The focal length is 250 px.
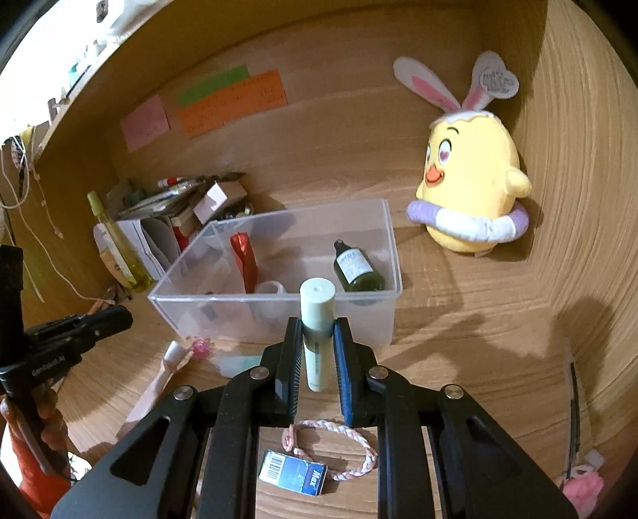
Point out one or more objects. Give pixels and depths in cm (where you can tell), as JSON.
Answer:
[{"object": "small blue box", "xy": [293, 473], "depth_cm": 13.0}, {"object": "green tube", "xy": [317, 319], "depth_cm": 10.5}, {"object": "plush chick", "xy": [470, 188], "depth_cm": 20.9}, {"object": "pink clip", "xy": [201, 345], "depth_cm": 26.5}, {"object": "braided band", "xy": [338, 451]}, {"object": "bin", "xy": [275, 296], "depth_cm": 19.4}]

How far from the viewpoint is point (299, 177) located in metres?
0.402

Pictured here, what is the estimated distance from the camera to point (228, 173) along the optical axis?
389 mm

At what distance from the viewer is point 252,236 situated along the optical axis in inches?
13.90

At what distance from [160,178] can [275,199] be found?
27.7cm

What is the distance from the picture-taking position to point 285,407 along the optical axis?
0.064 meters

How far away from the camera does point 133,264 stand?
0.382 metres

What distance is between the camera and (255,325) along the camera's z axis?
227 millimetres

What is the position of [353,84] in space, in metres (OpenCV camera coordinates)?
(0.057, -0.265, 0.288)

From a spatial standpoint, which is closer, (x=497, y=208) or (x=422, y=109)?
(x=497, y=208)

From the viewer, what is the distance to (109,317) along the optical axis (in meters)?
0.148

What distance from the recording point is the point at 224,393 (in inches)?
2.48

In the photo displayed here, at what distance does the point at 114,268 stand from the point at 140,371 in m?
0.255

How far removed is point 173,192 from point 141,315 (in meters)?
0.214

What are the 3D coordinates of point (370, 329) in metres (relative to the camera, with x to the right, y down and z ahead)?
(0.048, 0.056, 0.203)

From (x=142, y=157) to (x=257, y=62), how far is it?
0.329 metres

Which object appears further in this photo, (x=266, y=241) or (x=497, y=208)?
(x=266, y=241)
